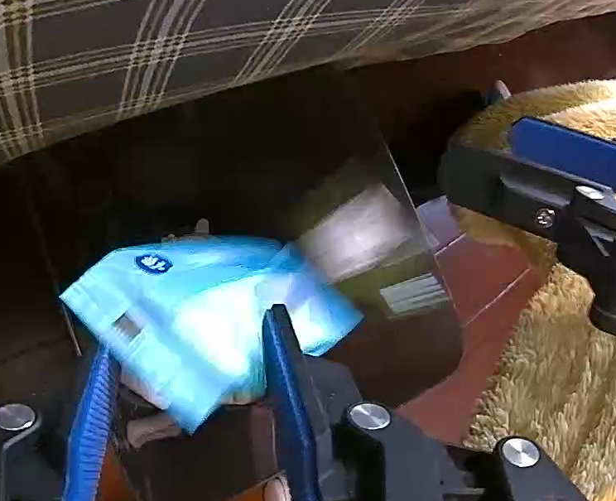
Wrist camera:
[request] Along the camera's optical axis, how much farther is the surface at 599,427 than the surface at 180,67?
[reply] approx. 6.8 centimeters
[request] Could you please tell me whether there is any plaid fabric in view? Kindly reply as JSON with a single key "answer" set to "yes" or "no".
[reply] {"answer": "yes"}
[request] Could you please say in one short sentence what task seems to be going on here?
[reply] A gripper seems to be picking up or moving a light blue packet over a dark, glossy surface.
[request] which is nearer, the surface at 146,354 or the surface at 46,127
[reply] the surface at 146,354
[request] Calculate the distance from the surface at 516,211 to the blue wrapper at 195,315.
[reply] approx. 8.7 centimeters
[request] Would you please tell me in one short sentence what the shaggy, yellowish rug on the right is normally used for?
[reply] It is normally used to cover part of a floor and make it softer underfoot.
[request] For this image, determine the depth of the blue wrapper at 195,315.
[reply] approx. 10.3 centimeters
